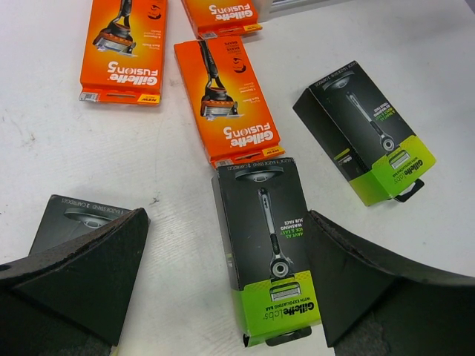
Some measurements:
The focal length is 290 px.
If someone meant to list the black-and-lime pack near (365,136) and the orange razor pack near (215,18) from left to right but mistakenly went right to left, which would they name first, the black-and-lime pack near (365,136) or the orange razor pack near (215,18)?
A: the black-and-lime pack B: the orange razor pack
A
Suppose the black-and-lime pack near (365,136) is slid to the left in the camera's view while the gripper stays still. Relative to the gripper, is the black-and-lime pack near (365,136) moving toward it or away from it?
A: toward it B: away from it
A
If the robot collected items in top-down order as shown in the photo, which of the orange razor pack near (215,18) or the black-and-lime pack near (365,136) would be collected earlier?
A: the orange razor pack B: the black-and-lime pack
A
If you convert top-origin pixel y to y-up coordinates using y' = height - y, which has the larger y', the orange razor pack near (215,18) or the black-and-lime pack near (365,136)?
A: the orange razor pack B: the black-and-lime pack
A
